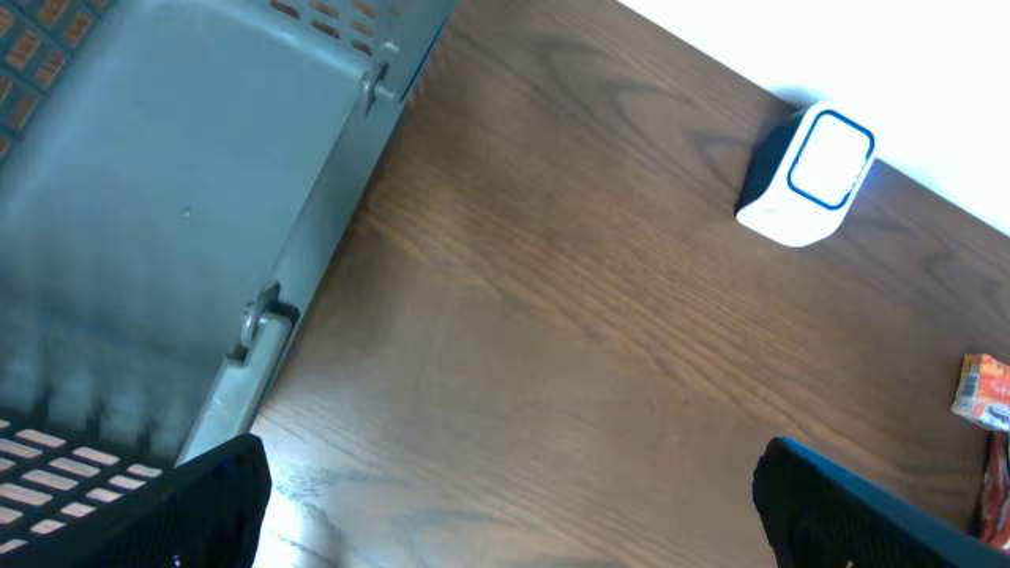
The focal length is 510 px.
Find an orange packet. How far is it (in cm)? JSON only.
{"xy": [980, 404], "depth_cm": 57.1}
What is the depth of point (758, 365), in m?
0.549
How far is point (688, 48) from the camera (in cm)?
58.5
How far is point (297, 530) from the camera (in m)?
0.429
